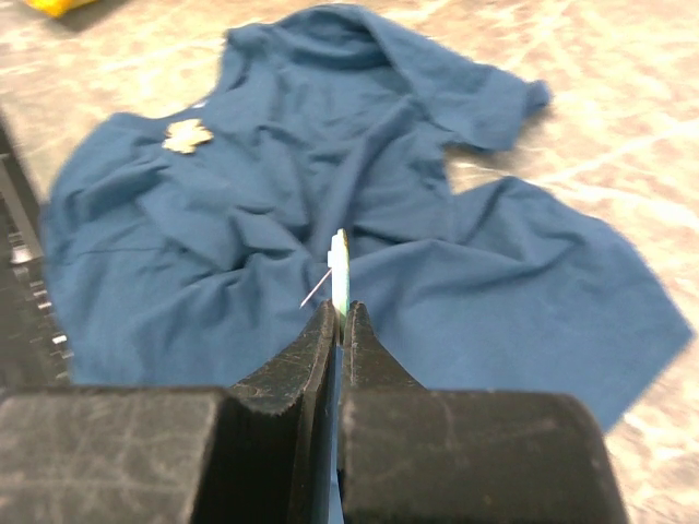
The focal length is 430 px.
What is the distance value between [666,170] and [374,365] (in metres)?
0.421

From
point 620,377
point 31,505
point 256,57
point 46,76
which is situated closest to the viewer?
point 31,505

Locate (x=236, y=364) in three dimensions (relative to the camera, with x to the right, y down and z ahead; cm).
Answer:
(-9.5, 8.2, 33.6)

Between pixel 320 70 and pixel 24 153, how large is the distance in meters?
0.324

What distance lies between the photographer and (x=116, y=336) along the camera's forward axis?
373 millimetres

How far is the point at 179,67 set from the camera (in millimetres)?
467

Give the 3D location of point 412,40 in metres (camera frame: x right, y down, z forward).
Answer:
(0.050, -0.203, 0.396)

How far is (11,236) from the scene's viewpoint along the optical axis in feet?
1.368

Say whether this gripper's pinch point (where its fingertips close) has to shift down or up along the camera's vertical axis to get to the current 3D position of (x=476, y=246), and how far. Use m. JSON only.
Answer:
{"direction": "up", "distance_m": 0.030}

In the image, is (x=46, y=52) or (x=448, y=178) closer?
(x=448, y=178)

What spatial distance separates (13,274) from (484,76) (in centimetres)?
48.9

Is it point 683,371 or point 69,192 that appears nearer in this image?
point 683,371

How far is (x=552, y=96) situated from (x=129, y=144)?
1.364 feet

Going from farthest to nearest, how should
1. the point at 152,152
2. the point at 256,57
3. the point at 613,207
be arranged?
the point at 256,57 > the point at 152,152 > the point at 613,207

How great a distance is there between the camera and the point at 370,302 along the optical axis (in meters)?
0.329

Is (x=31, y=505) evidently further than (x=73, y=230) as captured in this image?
No

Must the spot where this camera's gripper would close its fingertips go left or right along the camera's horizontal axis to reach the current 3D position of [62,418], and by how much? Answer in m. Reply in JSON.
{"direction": "left", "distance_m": 0.017}

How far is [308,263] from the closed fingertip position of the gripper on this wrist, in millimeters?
112

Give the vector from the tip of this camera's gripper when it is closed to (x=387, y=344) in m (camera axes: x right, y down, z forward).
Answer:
(0.029, 0.052, 0.205)

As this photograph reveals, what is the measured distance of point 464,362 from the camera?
0.346 metres

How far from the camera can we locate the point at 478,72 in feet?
1.359

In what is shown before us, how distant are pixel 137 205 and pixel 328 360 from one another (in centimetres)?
38.0

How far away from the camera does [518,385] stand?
1.111 feet

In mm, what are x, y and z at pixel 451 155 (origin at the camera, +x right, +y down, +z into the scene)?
(89, -99, 408)

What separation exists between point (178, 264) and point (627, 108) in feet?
1.467

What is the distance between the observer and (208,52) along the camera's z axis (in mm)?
470

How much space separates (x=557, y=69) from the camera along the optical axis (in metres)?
0.431
